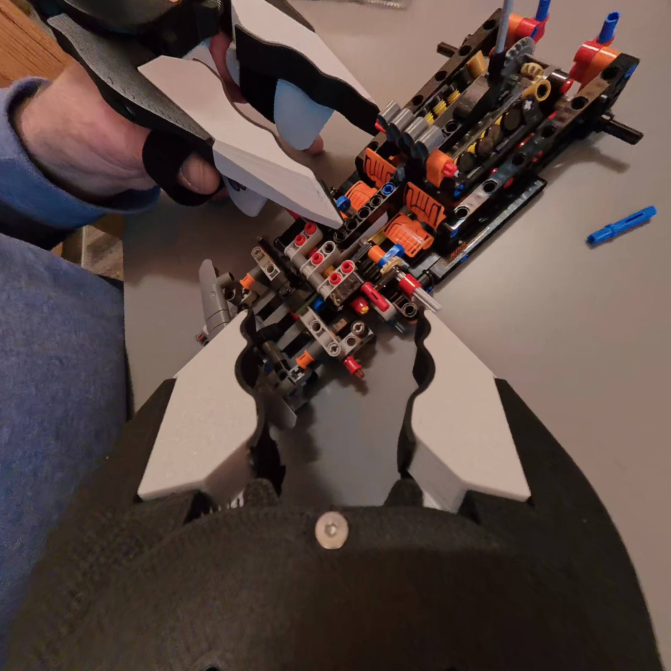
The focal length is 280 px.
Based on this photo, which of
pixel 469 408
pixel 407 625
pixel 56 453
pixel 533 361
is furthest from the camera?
pixel 56 453

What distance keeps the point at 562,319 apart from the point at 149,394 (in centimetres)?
27.3

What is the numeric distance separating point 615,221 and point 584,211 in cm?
1.3

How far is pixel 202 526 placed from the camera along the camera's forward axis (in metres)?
0.049

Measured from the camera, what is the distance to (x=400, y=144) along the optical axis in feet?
0.425

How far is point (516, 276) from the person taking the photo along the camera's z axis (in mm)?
140

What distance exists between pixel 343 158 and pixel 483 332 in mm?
150

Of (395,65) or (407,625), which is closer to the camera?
(407,625)

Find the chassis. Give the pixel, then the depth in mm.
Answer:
(472,145), 128 mm

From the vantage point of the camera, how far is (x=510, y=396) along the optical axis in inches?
3.24

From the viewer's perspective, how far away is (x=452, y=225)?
13.5 centimetres

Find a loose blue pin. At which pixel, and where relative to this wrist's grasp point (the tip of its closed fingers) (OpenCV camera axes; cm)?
(621,225), offset (12.5, -3.4, -2.9)

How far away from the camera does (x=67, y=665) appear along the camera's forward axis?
0.036 meters

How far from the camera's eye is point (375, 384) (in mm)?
156

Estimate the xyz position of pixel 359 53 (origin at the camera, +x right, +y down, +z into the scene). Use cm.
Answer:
(1.8, -21.0, 21.0)

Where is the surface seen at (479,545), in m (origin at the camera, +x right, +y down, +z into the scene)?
(0.024, 0.036, 0.048)

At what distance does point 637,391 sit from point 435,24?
249 millimetres

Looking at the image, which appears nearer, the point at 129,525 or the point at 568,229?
the point at 129,525

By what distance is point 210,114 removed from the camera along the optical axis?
12.1 centimetres
